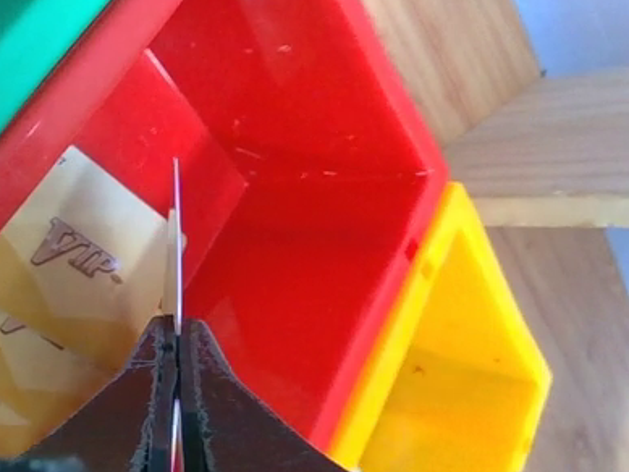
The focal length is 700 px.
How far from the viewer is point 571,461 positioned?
1.858 feet

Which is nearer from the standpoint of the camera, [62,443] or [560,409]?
[62,443]

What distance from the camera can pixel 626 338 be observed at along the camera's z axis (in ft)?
2.184

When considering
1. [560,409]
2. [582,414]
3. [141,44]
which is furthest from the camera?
[582,414]

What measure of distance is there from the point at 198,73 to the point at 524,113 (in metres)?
0.250

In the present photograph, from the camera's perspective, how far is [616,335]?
0.644m

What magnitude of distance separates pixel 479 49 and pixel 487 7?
28mm

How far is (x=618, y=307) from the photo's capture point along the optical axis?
0.648 meters

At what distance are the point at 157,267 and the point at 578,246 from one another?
0.415 m

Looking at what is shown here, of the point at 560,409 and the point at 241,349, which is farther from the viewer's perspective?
the point at 560,409

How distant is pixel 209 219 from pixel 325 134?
5.4 cm

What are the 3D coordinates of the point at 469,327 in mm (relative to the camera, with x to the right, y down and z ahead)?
(58, 35, 284)

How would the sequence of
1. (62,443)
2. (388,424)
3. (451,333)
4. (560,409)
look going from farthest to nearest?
(560,409) → (388,424) → (451,333) → (62,443)

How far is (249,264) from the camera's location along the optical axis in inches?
9.42

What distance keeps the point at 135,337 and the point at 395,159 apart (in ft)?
0.331

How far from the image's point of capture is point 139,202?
0.741 ft

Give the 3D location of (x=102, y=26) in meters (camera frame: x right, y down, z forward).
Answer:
(-0.040, -0.040, 0.127)

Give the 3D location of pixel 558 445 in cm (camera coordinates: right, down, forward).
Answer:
(17.4, 15.3, 54.6)

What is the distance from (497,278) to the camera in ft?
0.863

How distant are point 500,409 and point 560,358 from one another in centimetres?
26.5

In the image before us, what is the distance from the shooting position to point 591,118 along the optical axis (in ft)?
1.272

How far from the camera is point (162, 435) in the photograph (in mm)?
84

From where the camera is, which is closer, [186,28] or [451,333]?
[186,28]
